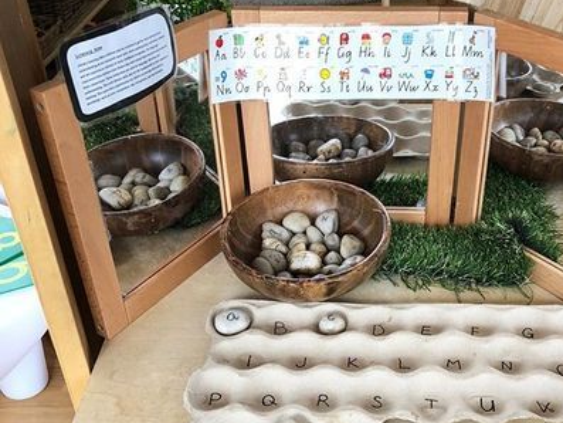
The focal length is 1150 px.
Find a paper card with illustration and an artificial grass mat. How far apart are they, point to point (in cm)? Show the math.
Paper card with illustration: pixel (352, 63), depth ≈ 111.4 cm
Artificial grass mat: pixel (472, 242), depth ≈ 121.2 cm
Difference in the image plane ≈ 21.1 cm
Depth difference = 121.2 − 111.4 = 9.8 cm
Straight-line distance = √(difference in the image plane² + depth difference²) = √(21.1² + 9.8²) = 23.3 cm
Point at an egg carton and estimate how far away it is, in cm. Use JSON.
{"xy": [389, 376], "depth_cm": 108.0}
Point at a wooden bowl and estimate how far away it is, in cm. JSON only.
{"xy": [312, 205], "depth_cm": 121.2}
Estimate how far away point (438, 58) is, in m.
1.113
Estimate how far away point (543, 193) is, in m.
1.228
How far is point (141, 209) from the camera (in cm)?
114.2
